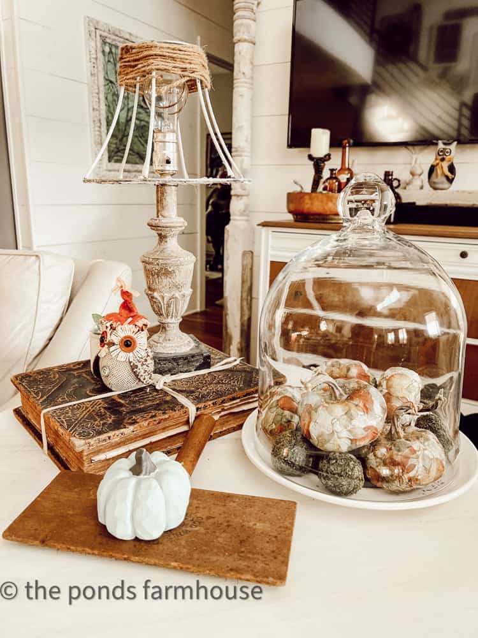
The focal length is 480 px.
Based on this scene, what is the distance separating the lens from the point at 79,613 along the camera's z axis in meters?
0.44

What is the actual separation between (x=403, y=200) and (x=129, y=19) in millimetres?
2187

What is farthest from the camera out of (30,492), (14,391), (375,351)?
(14,391)

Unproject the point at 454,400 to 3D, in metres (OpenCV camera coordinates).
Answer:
(0.33, 0.13, 0.74)

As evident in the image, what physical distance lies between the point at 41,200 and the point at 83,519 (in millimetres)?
2487

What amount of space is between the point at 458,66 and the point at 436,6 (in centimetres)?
28

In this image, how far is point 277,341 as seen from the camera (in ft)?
2.60

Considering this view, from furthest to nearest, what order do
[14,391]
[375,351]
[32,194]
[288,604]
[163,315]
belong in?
[32,194] > [14,391] > [163,315] > [375,351] > [288,604]

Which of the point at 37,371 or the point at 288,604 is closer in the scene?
the point at 288,604

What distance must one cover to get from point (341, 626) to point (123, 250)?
3.14m

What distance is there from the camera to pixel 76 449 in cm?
62

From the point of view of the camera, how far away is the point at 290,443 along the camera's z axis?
0.61m

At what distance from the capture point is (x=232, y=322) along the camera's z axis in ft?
8.93

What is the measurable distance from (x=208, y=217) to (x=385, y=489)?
5.94 meters

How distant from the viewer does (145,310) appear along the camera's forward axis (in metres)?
3.53

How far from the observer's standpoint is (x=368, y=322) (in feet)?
2.41

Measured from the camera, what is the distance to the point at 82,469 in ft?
2.09

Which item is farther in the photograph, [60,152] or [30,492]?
[60,152]

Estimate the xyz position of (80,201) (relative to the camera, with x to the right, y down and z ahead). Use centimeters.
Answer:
(-97, -72, 293)

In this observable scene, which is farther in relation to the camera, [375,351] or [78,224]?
[78,224]

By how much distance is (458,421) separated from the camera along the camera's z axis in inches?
29.2

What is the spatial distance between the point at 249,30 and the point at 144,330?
2311mm

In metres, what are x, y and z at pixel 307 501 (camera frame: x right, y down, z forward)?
(0.09, 0.23, 0.61)
